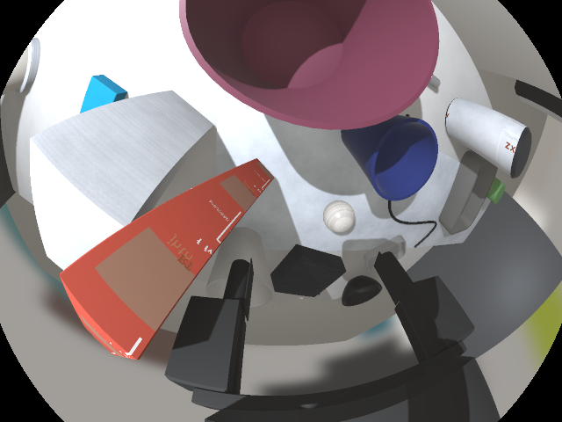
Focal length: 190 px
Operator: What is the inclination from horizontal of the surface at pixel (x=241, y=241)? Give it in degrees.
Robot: 82°
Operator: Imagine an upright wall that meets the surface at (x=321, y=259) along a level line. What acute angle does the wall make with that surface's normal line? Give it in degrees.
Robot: 90°
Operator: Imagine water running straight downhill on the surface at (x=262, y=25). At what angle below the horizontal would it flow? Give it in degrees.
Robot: 0°
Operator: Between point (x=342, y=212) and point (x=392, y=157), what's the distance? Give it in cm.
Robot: 8.2 centimetres
